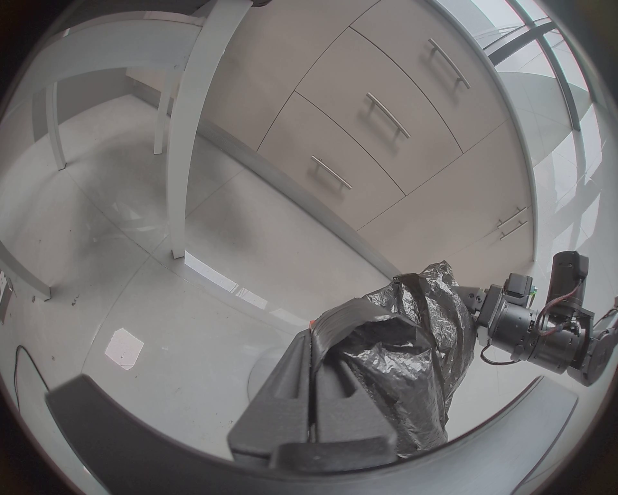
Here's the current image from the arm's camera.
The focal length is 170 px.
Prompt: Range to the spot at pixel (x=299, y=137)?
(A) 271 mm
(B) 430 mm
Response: B

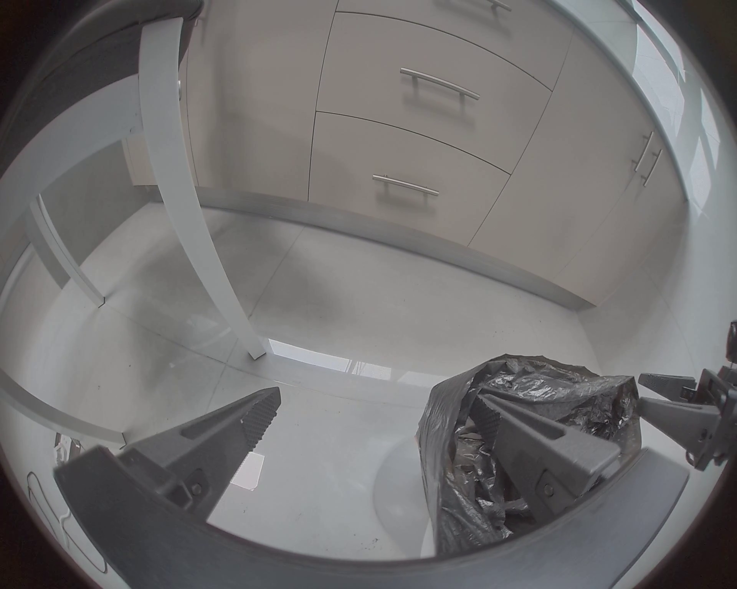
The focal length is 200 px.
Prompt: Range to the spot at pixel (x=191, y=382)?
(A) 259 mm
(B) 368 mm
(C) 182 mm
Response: A

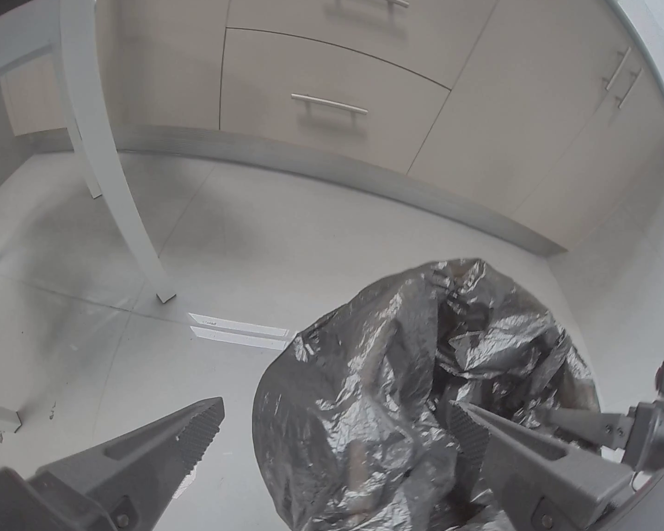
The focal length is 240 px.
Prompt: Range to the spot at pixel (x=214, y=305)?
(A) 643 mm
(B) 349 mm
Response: B

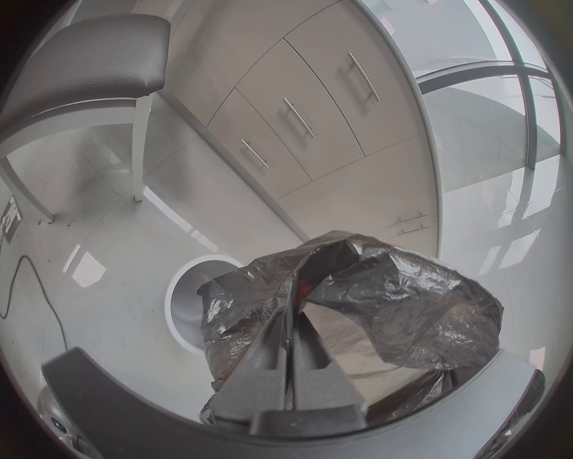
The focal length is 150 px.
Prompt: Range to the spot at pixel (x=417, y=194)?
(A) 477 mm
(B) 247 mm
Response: A

